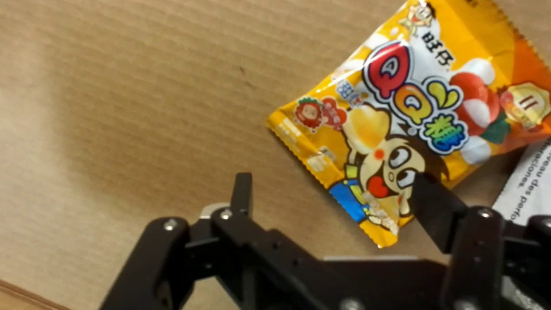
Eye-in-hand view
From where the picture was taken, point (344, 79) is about 16 centimetres away.
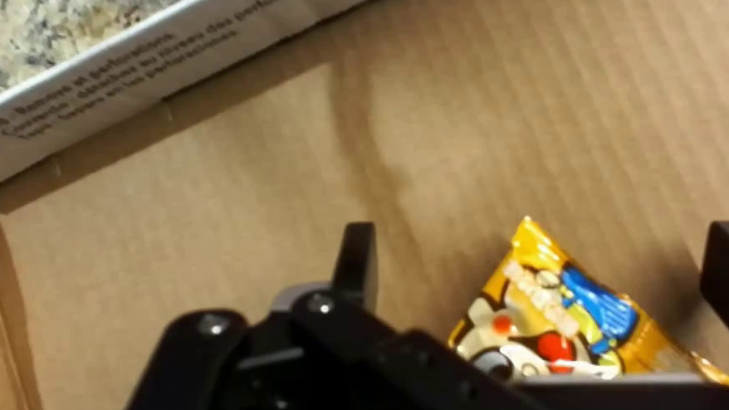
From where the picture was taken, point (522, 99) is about 18 centimetres away.
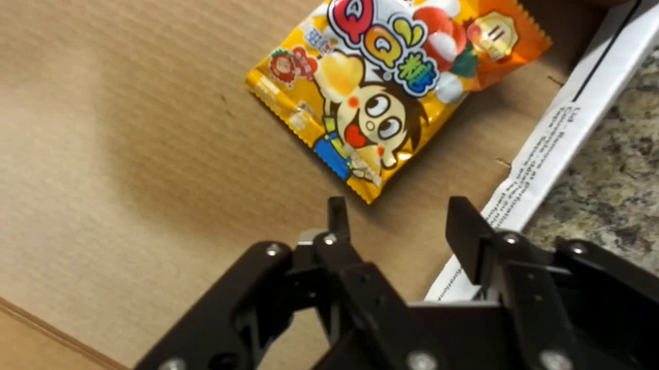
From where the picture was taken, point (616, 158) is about 19 centimetres away.
